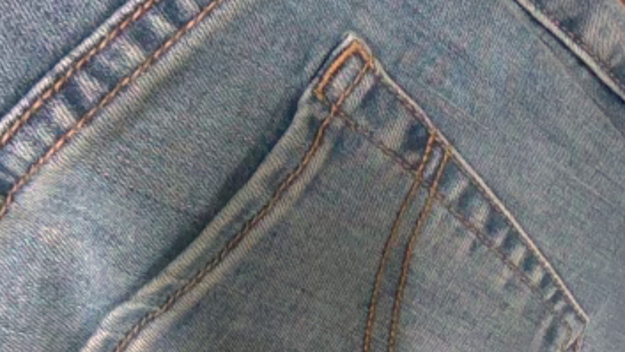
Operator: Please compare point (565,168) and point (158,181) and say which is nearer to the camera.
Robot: Point (158,181)
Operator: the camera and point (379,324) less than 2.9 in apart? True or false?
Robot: False
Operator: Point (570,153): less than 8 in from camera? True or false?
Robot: True
